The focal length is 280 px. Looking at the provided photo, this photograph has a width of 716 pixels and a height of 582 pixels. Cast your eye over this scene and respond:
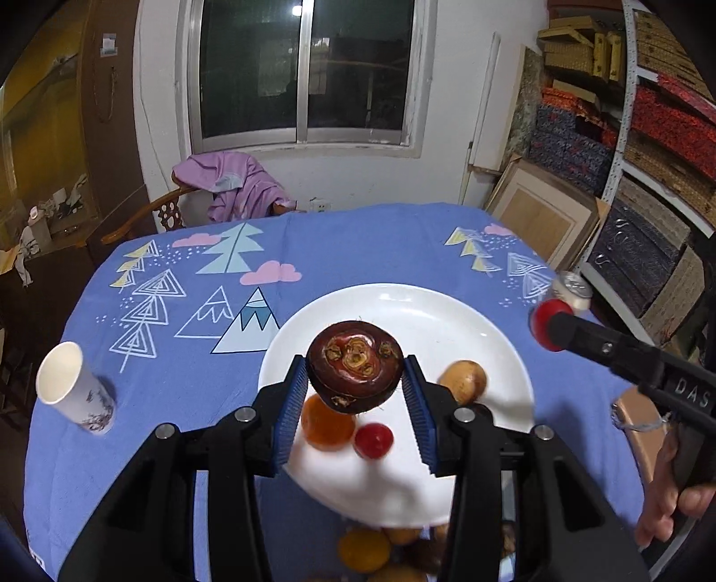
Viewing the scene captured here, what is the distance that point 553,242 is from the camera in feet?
3.23

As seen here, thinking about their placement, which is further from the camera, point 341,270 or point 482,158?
point 482,158

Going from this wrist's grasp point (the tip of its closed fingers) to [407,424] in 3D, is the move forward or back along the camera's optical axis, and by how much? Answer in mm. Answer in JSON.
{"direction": "forward", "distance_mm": 95}

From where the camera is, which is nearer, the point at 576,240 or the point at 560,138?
the point at 576,240

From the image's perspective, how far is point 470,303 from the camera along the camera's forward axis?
364 mm

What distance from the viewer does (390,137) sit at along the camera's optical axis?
1.27 m

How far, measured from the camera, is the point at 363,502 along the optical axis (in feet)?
0.51

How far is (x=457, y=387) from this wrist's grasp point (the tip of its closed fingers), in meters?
0.14

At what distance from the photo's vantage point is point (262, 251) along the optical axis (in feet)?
1.36

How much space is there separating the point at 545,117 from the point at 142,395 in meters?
1.85

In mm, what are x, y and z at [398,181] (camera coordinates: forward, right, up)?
(1318, 226, 585)

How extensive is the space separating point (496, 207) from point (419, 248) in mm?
1177

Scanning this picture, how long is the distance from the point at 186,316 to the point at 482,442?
35.2 centimetres

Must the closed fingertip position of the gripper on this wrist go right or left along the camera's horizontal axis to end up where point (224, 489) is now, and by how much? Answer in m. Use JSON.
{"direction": "left", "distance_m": 0.029}

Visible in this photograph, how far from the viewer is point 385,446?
18.6 cm

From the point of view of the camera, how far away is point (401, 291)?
0.32 meters

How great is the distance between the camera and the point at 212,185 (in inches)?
34.13

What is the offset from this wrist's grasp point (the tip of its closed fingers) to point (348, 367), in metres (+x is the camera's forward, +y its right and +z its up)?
(-0.023, -0.002, 0.006)

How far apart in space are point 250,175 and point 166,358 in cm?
81.3

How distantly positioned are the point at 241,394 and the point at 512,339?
1.082ft

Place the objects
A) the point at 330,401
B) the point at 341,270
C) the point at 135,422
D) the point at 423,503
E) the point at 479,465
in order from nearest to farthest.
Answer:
the point at 479,465 → the point at 330,401 → the point at 423,503 → the point at 135,422 → the point at 341,270

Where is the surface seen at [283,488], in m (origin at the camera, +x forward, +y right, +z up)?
(0.179, -0.058, -0.157)

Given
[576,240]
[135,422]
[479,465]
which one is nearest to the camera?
[479,465]

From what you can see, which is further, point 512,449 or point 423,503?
point 423,503

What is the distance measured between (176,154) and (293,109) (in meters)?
0.60

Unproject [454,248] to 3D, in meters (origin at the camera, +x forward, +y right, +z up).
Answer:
(0.466, 0.180, 0.084)

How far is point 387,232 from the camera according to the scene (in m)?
0.48
